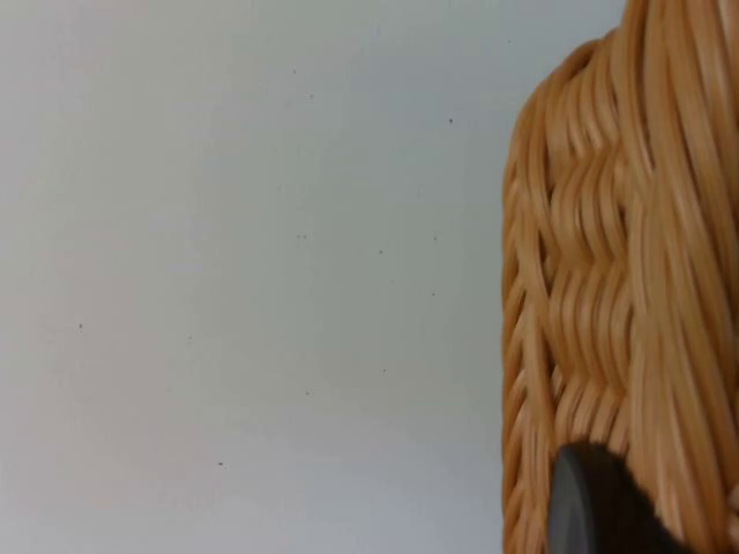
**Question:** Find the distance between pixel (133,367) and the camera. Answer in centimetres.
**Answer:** 25.5 centimetres

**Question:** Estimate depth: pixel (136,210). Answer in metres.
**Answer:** 0.257 metres

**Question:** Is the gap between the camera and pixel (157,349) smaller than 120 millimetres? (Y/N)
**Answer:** N

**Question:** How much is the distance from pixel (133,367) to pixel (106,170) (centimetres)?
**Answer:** 7.1 centimetres

